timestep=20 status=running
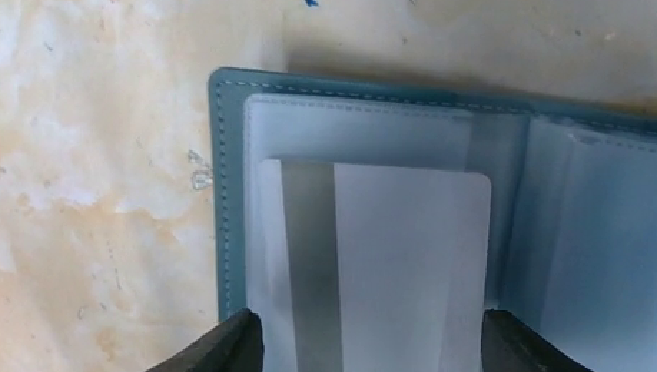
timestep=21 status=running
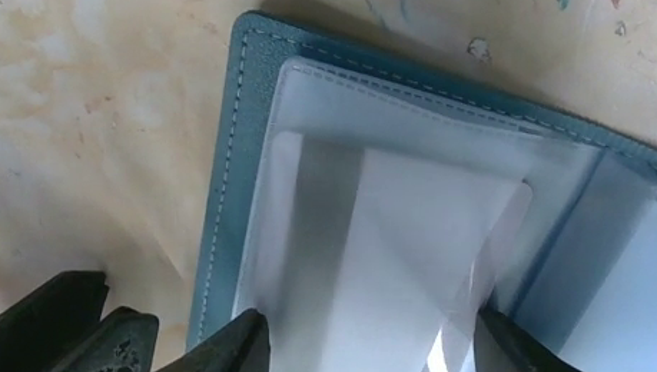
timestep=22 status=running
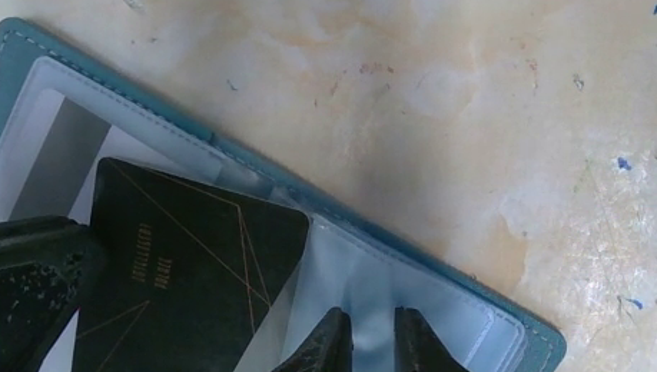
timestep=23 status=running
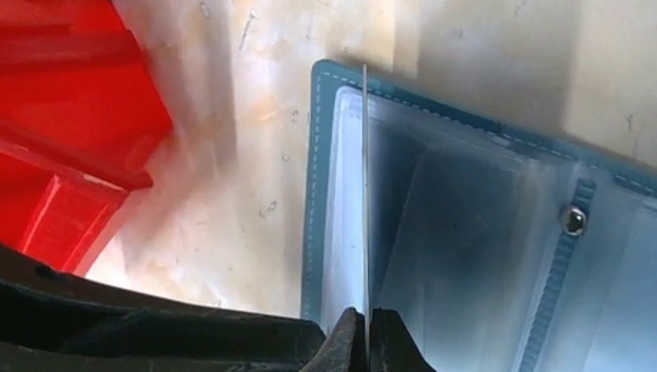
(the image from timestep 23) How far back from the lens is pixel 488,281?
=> 6.0 in
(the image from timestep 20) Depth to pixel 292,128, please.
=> 5.8 in
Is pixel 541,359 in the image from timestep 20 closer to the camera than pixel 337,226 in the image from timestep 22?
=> yes
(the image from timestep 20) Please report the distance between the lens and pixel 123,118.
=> 7.8 in
